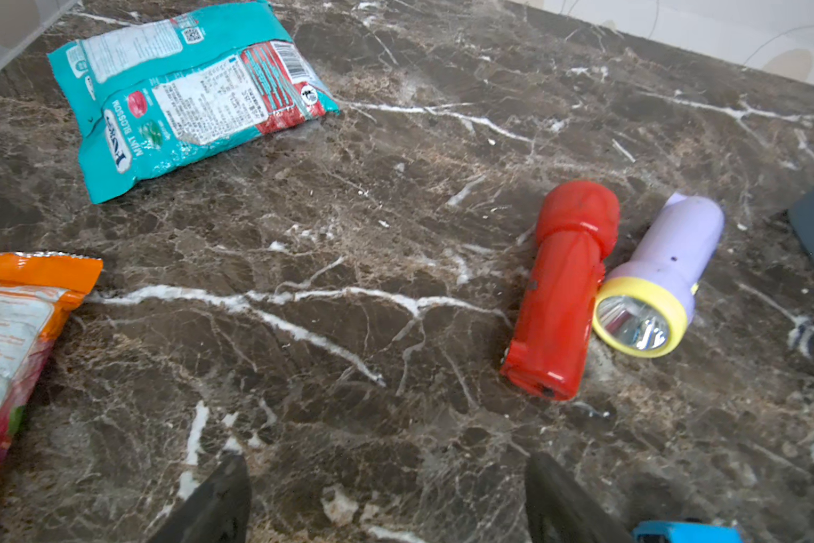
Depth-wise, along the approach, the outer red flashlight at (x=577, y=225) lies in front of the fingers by 13.6 centimetres.
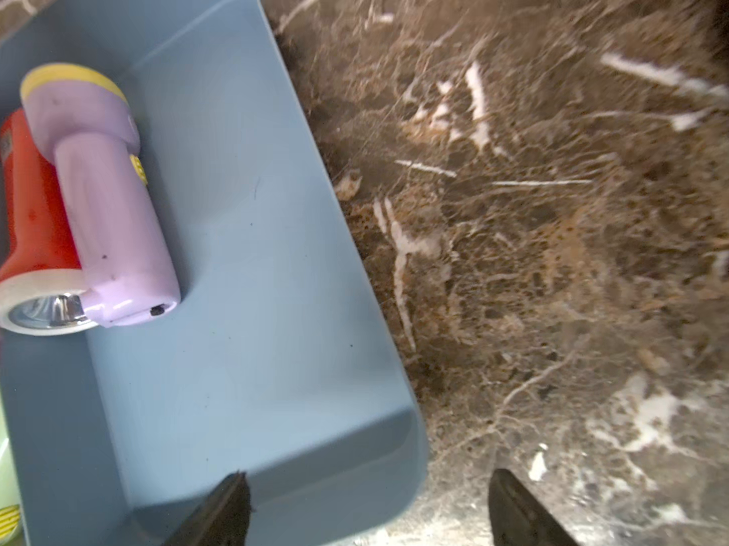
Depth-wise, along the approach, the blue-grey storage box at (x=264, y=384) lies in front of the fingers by 7.3 centimetres.
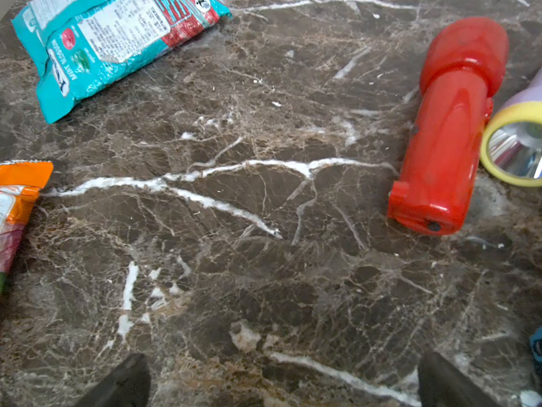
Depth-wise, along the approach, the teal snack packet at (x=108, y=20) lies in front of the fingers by 19.6 centimetres.
